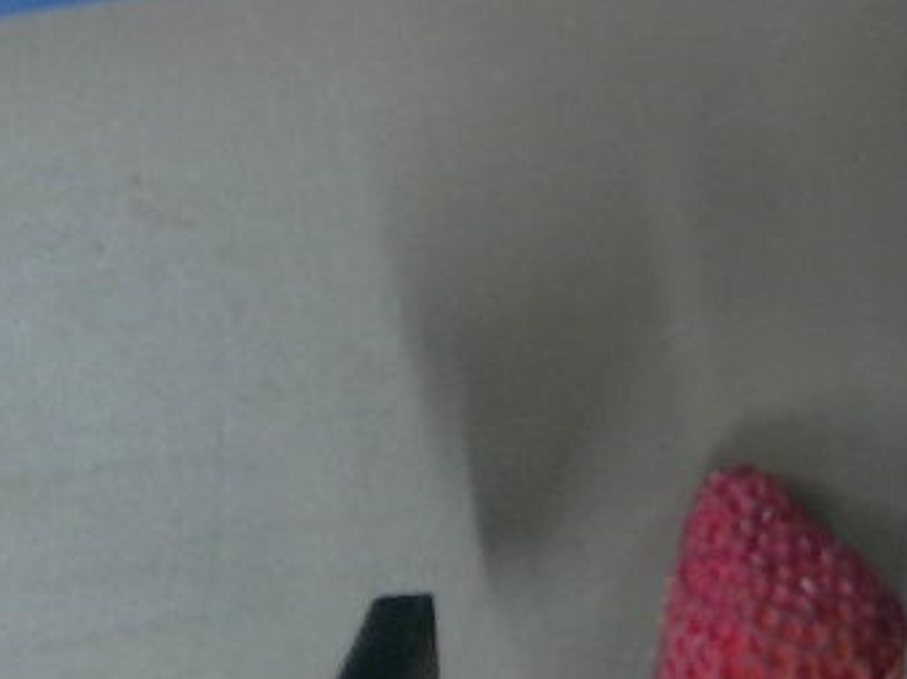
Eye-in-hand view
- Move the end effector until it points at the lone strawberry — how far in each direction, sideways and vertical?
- right: 5 millimeters / up: 8 millimeters
